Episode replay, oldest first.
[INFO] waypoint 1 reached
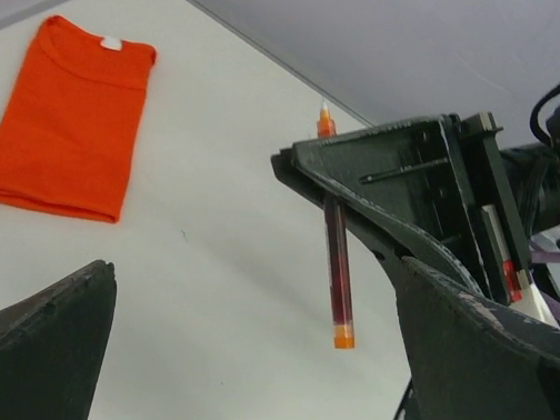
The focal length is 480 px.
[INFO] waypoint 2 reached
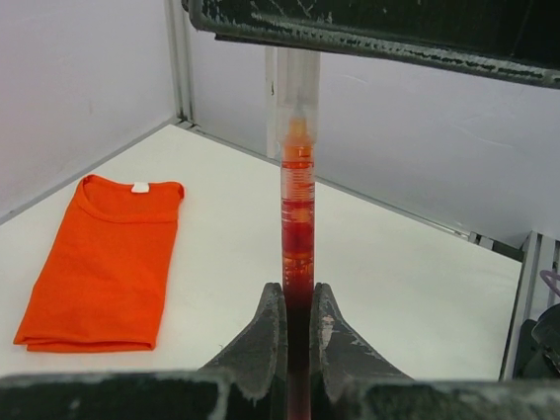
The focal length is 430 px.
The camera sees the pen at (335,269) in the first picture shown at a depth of 8.8 inches.
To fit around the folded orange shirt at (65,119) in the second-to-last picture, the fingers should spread 6.0 inches.
